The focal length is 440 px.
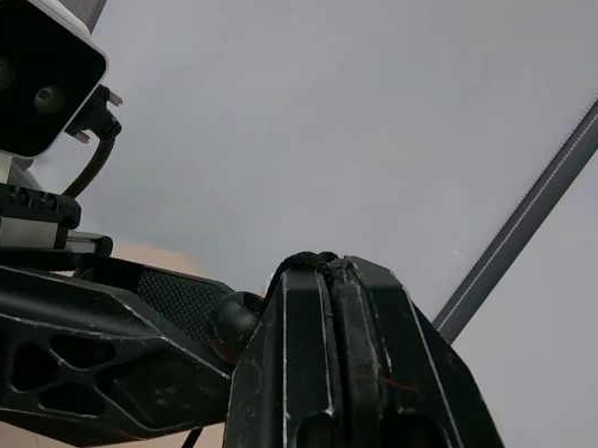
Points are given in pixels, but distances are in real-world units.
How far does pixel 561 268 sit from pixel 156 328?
675 millimetres

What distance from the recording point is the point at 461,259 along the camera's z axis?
0.704m

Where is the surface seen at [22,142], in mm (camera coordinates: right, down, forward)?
(-81, -24, 126)

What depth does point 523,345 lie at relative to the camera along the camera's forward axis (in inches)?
24.73

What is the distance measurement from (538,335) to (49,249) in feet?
2.152

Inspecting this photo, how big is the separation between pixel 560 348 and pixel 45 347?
2.215 feet

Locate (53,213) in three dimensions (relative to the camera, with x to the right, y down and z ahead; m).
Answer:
(-0.075, -0.003, 0.131)

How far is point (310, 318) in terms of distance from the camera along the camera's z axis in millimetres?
69

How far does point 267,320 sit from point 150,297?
76mm

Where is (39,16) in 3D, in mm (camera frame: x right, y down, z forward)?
(-65, -52, 108)

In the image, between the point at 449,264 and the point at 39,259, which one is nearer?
the point at 39,259

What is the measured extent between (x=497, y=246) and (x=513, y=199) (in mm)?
75

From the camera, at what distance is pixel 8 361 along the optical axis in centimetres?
7.7

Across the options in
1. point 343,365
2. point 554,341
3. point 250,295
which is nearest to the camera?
point 343,365

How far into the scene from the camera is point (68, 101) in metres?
0.130

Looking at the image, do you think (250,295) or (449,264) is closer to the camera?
(250,295)

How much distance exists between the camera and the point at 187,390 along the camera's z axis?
79 millimetres

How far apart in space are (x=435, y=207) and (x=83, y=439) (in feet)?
2.315

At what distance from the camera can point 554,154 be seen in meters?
0.655

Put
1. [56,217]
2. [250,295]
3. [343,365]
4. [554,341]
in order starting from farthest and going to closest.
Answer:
[554,341] > [56,217] > [250,295] > [343,365]

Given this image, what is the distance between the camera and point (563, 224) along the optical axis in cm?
63.5

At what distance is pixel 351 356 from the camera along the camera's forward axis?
0.065 metres

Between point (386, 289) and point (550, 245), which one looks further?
point (550, 245)
